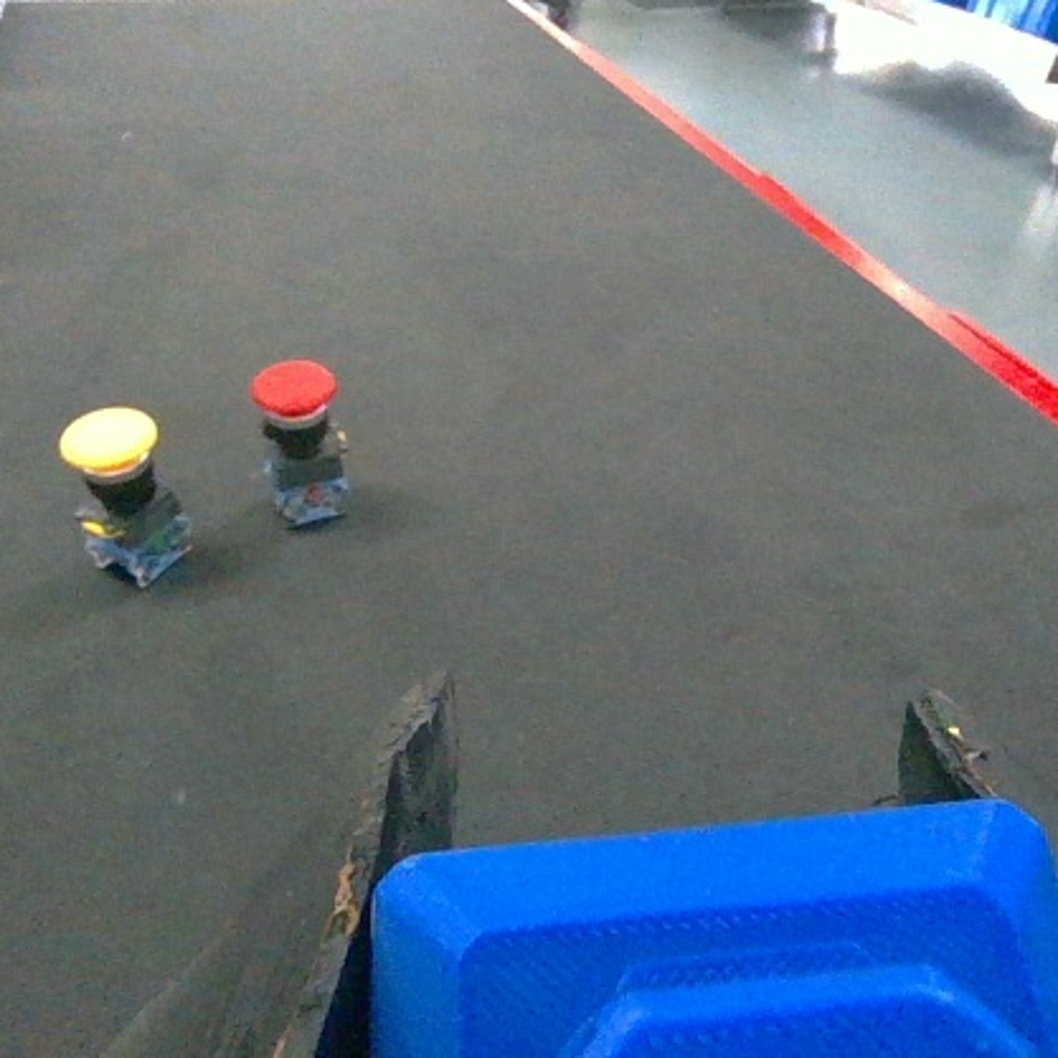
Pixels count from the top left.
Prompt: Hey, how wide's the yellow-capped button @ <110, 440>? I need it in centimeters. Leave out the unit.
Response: 3.9

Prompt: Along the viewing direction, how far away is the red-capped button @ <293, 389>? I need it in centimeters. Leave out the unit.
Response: 47.8

